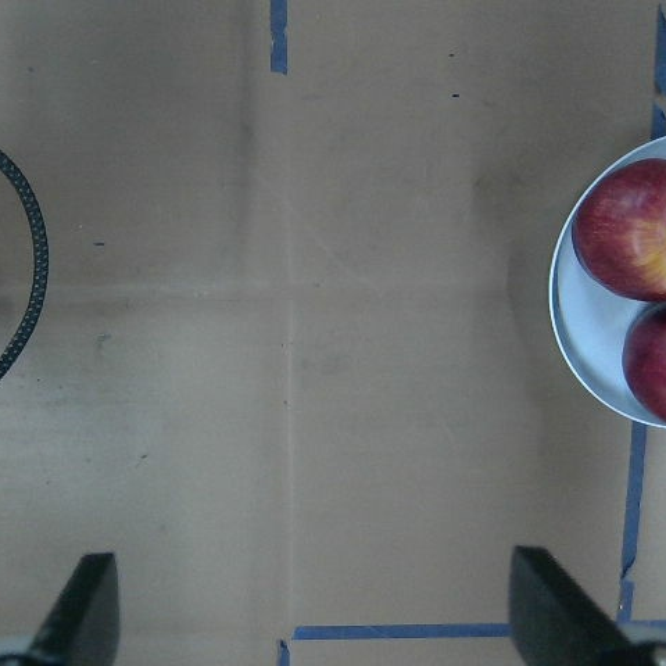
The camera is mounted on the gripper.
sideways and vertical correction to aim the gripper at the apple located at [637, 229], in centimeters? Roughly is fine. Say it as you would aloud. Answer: nineteen centimetres to the right, ten centimetres up
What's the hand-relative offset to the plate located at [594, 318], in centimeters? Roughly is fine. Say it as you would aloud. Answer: twenty centimetres to the right, four centimetres up, twenty-five centimetres forward
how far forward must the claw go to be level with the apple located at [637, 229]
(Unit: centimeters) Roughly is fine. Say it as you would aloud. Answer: nineteen centimetres
